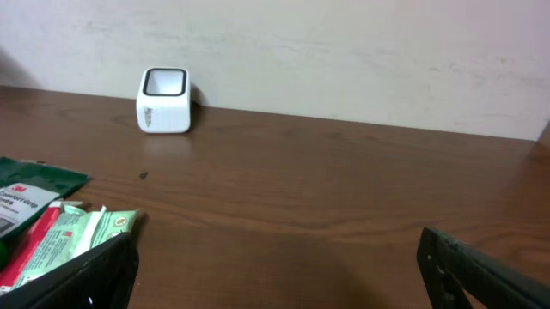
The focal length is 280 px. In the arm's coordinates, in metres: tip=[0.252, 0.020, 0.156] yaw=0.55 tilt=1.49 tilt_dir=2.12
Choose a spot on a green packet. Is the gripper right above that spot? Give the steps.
Green packet: at (81, 230)
Spot straight below the gripper: below the image
Offset right in the image ≈ -0.178 m
Offset up in the image ≈ 0.129 m
Image right, in the arm's axes = (cos(yaw), sin(yaw)) = (cos(0.55), sin(0.55)) = (0.853, 0.523)
Image up, in the arm's axes = (-sin(yaw), cos(yaw)) = (-0.523, 0.853)
Move = offset right × image right + offset up × image up = -0.178 × (0.853, 0.523) + 0.129 × (-0.523, 0.853) = (-0.219, 0.017) m
New position = tip + move = (0.252, 0.020) + (-0.219, 0.017) = (0.033, 0.037) m
Distance to move = √((-0.219)² + 0.017²) = 0.220 m
Lined up (within 0.02 m)? 0.220 ≥ 0.02, so no
